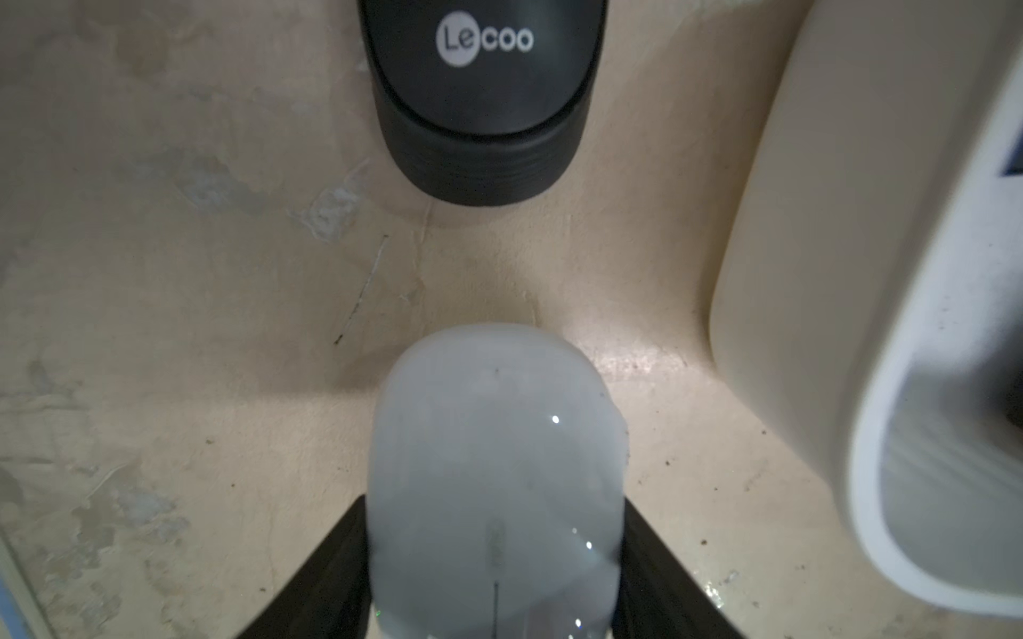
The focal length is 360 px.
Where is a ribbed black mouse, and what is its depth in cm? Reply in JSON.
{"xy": [485, 70], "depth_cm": 7.6}
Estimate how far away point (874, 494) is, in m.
0.065
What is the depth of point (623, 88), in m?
0.104
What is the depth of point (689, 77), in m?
0.105
